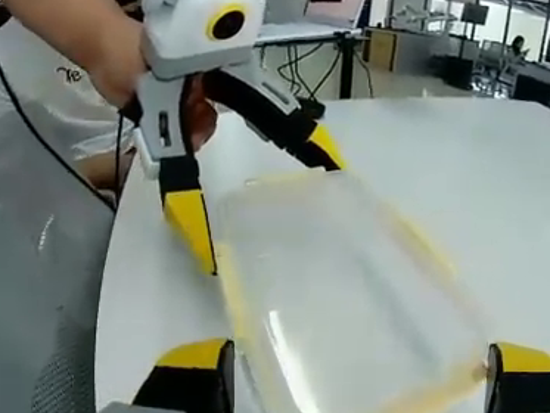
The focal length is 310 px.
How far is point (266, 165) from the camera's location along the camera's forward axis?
0.400 m

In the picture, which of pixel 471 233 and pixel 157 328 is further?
pixel 471 233

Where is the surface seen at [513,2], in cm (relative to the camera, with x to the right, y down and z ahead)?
(387.1, -364.5, 329.4)

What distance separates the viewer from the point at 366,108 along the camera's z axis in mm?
582

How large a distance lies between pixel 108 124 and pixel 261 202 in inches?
25.05

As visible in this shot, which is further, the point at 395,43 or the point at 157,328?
the point at 395,43

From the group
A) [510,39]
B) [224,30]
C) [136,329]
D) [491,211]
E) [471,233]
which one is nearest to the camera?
[224,30]

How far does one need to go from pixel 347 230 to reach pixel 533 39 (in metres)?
5.702

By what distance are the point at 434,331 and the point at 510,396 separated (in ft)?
0.345

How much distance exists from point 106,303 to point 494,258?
349 mm

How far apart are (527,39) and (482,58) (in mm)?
991

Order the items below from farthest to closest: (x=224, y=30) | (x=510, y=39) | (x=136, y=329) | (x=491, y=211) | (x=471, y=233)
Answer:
(x=510, y=39) > (x=491, y=211) > (x=471, y=233) > (x=136, y=329) > (x=224, y=30)

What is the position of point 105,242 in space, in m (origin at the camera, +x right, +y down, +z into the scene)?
(-0.191, 0.040, 0.307)

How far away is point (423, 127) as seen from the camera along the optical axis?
0.500 meters

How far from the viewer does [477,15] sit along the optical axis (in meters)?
3.077

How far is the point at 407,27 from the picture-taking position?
4.182m

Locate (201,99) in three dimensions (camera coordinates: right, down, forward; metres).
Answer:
(-0.064, -0.086, 0.242)

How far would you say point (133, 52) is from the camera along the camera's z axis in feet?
0.641

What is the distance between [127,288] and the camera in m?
0.243

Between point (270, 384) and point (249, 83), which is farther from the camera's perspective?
point (249, 83)

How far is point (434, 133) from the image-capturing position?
47.6 cm

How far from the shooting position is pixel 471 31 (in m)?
3.688

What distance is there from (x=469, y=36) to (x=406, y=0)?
5.475 ft
